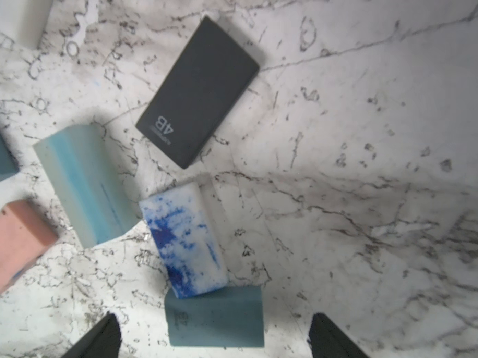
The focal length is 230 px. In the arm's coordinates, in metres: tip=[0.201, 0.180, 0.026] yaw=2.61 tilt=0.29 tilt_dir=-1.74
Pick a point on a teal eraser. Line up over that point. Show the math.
Teal eraser: at (219, 319)
Where the gripper would land: (220, 315)
Offset right in the image ≈ 0.000 m
Offset up in the image ≈ -0.001 m
Image right, in the arm's axes = (cos(yaw), sin(yaw)) = (cos(2.61), sin(2.61)) = (-0.862, 0.507)
Image up, in the arm's axes = (-sin(yaw), cos(yaw)) = (-0.507, -0.862)
Move = offset right · image right + offset up · image up = 0.000 · (-0.862, 0.507) + (-0.001) · (-0.507, -0.862) = (0.001, 0.001) m
Target = tip + move = (0.201, 0.180) + (0.001, 0.001) = (0.202, 0.181) m
Length of the move = √(0.001² + 0.001²) = 0.001 m
Lined up already (within 0.02 m)? 0.001 < 0.02, so yes
